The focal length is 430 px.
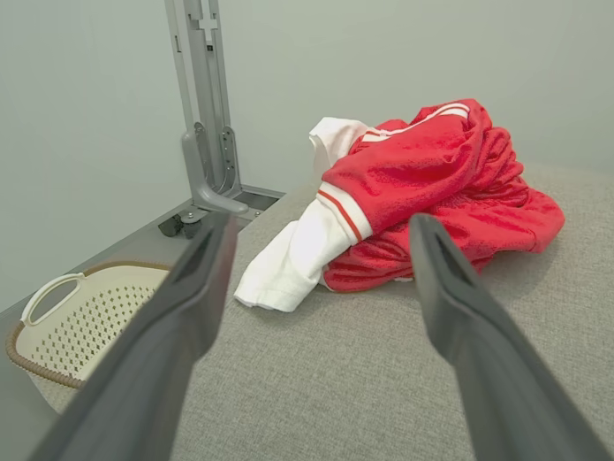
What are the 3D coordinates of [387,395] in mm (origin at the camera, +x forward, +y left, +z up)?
(255, -47, -95)

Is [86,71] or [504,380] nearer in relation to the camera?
[504,380]

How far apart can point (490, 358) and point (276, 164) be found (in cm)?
102.9

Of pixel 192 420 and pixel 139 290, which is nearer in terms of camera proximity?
pixel 192 420

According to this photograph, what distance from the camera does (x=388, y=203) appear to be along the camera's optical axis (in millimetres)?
292

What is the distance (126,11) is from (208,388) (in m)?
0.762

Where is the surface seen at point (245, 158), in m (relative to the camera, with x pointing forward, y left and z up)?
(1.114, 0.158, 0.185)

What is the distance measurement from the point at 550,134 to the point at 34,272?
0.957 meters

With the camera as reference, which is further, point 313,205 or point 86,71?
point 86,71

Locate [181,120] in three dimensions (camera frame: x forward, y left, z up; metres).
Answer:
(0.955, 0.278, 0.244)

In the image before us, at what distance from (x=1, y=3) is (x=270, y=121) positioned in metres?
0.559

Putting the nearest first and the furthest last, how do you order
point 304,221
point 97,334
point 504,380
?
point 504,380, point 304,221, point 97,334

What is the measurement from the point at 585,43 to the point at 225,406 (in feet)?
2.526

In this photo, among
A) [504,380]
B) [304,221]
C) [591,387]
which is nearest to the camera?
[504,380]

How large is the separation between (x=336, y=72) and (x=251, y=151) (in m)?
0.314

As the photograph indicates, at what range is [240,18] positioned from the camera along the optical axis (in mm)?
927

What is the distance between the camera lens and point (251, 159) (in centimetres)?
110.6

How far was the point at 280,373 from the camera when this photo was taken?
10.76 inches

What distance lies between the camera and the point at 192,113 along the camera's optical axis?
3.213 ft

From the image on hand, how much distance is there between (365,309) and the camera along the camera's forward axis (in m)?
0.308

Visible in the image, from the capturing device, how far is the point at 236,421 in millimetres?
254

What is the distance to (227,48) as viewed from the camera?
38.56 inches

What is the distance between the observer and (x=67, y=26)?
27.41 inches
